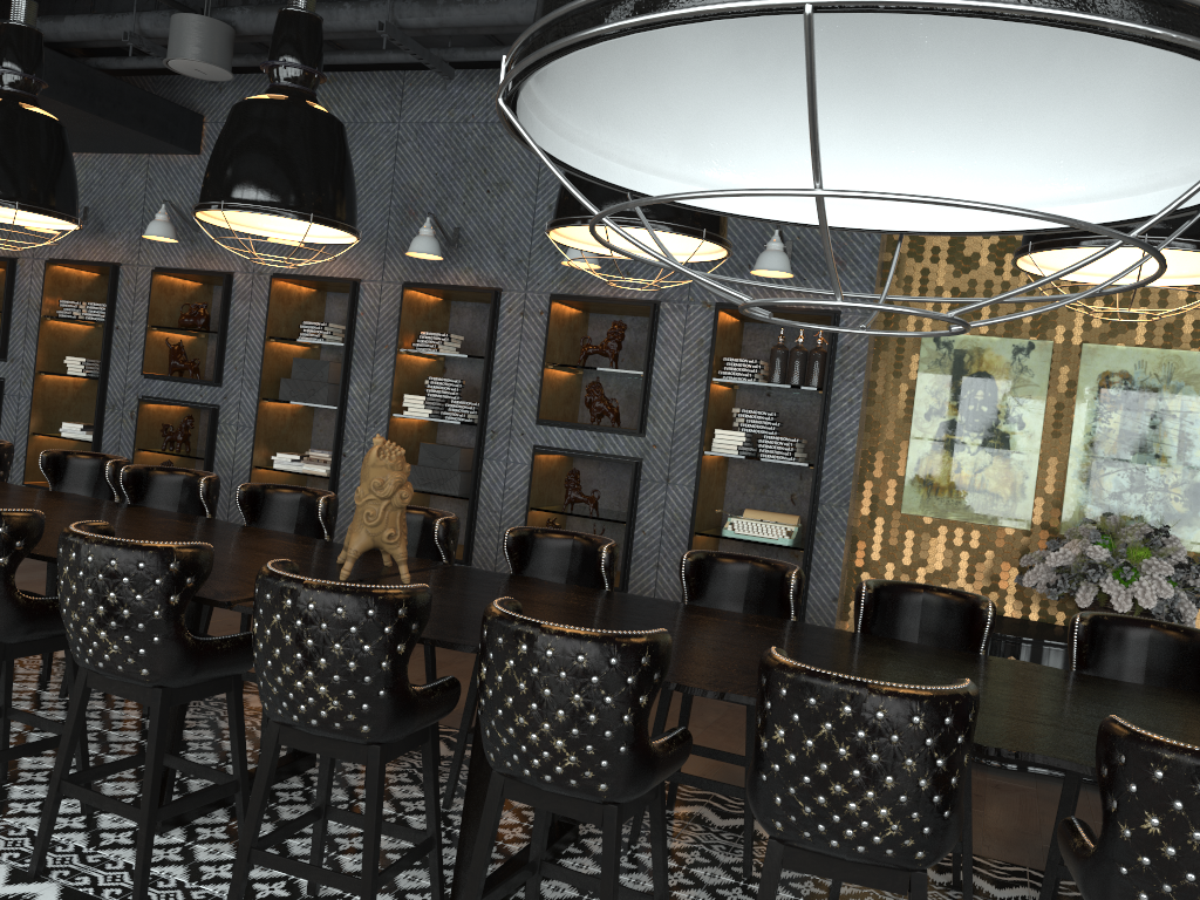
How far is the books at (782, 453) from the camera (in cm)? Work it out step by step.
Opposite edges: (758, 453), (807, 456)
Actual span ≈ 29.8 cm
Span in the image = √((807 - 758)² + (456 - 453)²) = 49 px
Focal length ≈ 1040 px
Depth = focal length × actual span / span in the image = 1040 × 29.8 / 49 = 632.5 cm
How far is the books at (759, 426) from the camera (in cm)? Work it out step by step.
Opposite edges: (733, 425), (779, 428)
Actual span ≈ 28.2 cm
Span in the image = √((779 - 733)² + (428 - 425)²) = 46 px
Depth = focal length × actual span / span in the image = 1040 × 28.2 / 46 = 637.6 cm
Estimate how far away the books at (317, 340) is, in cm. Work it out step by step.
Opposite edges: (296, 338), (343, 340)
Actual span ≈ 33.5 cm
Span in the image = √((343 - 296)² + (340 - 338)²) = 47 px
Depth = focal length × actual span / span in the image = 1040 × 33.5 / 47 = 741.3 cm
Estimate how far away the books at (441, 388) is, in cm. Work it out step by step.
Opposite edges: (425, 391), (462, 388)
Actual span ≈ 25.5 cm
Span in the image = √((462 - 425)² + (391 - 388)²) = 37 px
Depth = focal length × actual span / span in the image = 1040 × 25.5 / 37 = 716.8 cm
